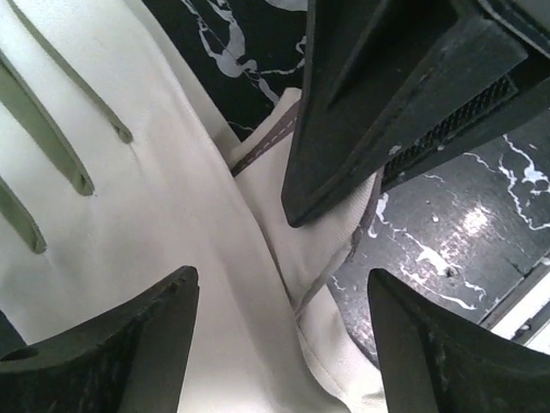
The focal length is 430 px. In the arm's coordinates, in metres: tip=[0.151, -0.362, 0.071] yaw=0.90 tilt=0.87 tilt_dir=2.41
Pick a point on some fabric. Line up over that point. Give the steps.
Fabric: at (167, 208)
Going straight down, the gripper lands at: (277, 267)
Gap right in the image: about -0.048 m
Gap up in the image: about 0.025 m
Image right, in the arm's axes = (cos(yaw), sin(yaw)) = (cos(0.90), sin(0.90)) = (0.622, 0.783)
Image up, in the arm's axes = (-sin(yaw), cos(yaw)) = (-0.783, 0.622)
Move = gap right * image right + gap up * image up = -0.048 * (0.622, 0.783) + 0.025 * (-0.783, 0.622) = (-0.049, -0.022) m
Target = tip + move = (0.151, -0.362) + (-0.049, -0.022) = (0.102, -0.384) m
Length of the move = sqrt((-0.049)^2 + (-0.022)^2) = 0.054 m
Already lined up (within 0.02 m)? 0.054 >= 0.02, so no
